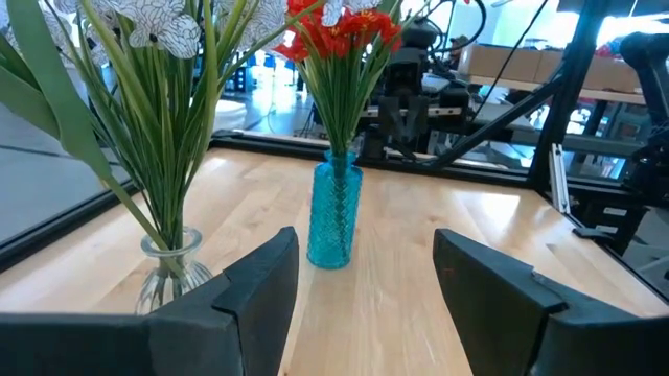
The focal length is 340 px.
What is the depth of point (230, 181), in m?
0.594
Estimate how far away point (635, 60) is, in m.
0.692
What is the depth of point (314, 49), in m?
0.292
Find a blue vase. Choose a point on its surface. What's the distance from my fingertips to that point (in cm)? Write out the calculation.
Where the fingertips would meet: pixel (368, 250), depth ≈ 11.0 cm
Blue vase: pixel (335, 213), depth ≈ 36.5 cm
Ahead = object depth − fingertip depth = 36.5 − 11.0 = 25.5 cm
Right of the fingertips ≈ -1.3 cm
Down from the fingertips ≈ 0.5 cm
Distance = √(ahead² + right² + down²) = √(25.5² + (-1.3)² + 0.5²) = 25.5 cm
